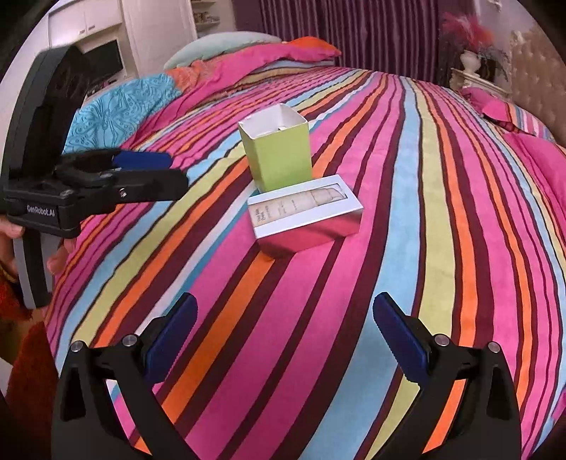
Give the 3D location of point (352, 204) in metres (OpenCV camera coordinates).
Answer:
(0.050, -0.023, 0.160)

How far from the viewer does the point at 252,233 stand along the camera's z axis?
0.197m

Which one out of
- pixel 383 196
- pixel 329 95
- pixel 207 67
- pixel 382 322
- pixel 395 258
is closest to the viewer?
pixel 382 322

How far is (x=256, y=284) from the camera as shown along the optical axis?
16.2cm

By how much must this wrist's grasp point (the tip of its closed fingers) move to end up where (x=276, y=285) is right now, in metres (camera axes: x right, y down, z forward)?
(-0.009, 0.002, 0.031)

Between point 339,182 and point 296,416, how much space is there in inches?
6.94

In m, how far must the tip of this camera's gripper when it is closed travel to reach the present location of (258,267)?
0.050

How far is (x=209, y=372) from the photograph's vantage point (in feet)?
0.392

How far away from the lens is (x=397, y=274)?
15.0 cm

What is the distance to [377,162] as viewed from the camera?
0.247 meters

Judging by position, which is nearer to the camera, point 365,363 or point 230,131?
point 365,363

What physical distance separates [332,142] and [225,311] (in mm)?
261

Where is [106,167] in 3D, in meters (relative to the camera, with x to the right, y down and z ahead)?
(-0.154, -0.057, 0.131)

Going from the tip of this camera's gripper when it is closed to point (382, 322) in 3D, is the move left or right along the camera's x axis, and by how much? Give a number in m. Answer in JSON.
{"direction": "right", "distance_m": 0.047}

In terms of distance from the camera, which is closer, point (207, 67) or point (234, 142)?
point (234, 142)

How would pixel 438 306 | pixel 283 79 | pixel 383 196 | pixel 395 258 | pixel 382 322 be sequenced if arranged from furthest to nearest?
pixel 283 79
pixel 383 196
pixel 395 258
pixel 438 306
pixel 382 322

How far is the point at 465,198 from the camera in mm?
195

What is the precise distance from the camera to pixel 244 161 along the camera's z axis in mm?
281

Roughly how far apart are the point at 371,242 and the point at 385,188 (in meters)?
0.079

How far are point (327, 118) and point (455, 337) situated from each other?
15.09 inches

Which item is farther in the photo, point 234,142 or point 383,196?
point 234,142

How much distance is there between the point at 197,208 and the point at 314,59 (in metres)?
1.057

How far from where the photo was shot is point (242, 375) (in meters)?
0.118

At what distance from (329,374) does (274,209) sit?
4.94 inches

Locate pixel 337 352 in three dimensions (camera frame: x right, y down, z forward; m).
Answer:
(0.033, 0.076, 0.121)

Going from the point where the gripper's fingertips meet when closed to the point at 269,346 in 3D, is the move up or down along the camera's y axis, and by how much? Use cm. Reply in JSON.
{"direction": "down", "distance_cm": 3.8}

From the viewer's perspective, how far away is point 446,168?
0.234 metres
